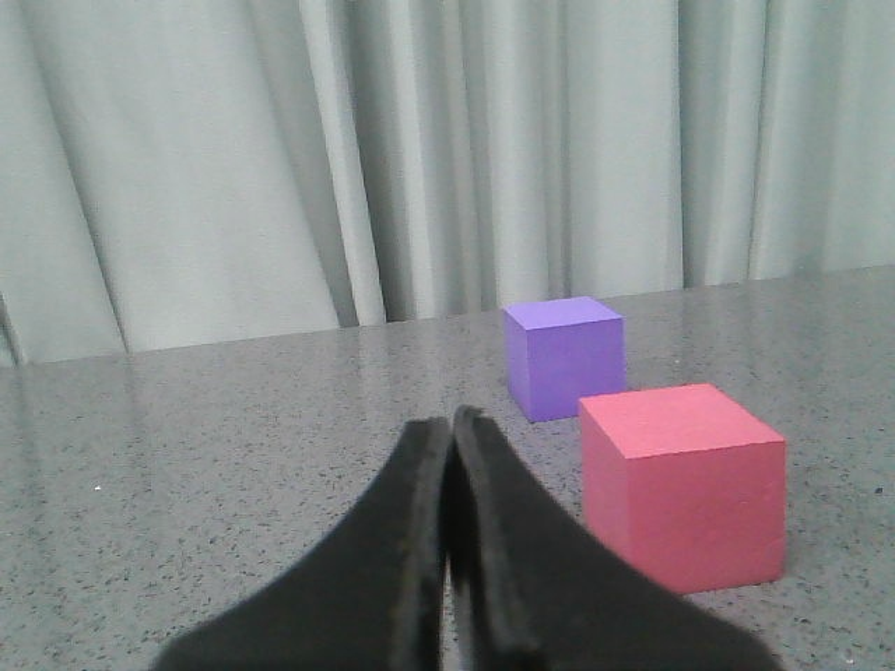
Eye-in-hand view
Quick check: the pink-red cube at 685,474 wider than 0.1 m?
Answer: No
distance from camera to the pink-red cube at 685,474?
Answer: 0.248 m
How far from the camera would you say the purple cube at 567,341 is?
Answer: 0.410 m
